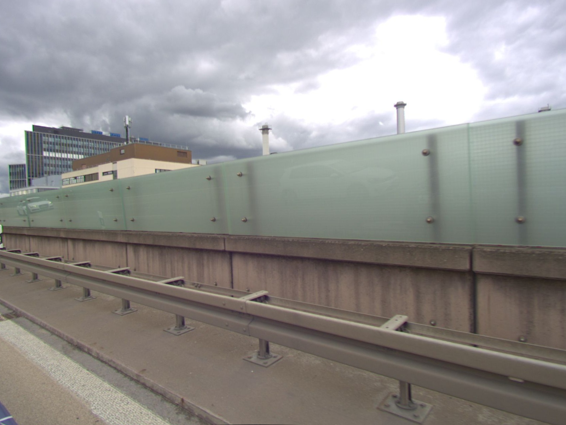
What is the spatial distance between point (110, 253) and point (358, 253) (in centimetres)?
566

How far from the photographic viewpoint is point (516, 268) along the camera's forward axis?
9.40ft

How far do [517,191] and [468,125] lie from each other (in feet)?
2.15

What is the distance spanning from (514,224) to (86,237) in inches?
303

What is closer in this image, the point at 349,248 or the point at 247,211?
the point at 349,248

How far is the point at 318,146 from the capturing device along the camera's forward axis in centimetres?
396

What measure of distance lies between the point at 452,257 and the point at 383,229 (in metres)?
0.70

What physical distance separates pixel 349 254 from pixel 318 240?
37 cm

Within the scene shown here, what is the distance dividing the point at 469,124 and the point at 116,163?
8263 cm

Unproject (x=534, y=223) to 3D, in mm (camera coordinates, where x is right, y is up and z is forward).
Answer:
(1996, -83, 2975)

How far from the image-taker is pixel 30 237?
1041 centimetres

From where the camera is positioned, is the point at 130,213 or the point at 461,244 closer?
the point at 461,244

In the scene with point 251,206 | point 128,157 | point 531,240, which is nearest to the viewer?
point 531,240

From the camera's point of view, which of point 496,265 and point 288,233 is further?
point 288,233

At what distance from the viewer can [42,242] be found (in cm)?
976

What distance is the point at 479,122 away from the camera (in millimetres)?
3097

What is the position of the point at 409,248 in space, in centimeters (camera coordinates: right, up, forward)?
(116, -32, 336)

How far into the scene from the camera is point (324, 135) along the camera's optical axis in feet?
13.1

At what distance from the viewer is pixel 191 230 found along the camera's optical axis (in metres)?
5.56

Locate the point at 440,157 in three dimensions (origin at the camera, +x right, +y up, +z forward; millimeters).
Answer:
(1404, 482, 3280)

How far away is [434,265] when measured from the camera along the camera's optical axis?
3.25 meters

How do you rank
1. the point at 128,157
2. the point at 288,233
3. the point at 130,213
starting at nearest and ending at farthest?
1. the point at 288,233
2. the point at 130,213
3. the point at 128,157

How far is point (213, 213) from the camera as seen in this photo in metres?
5.22
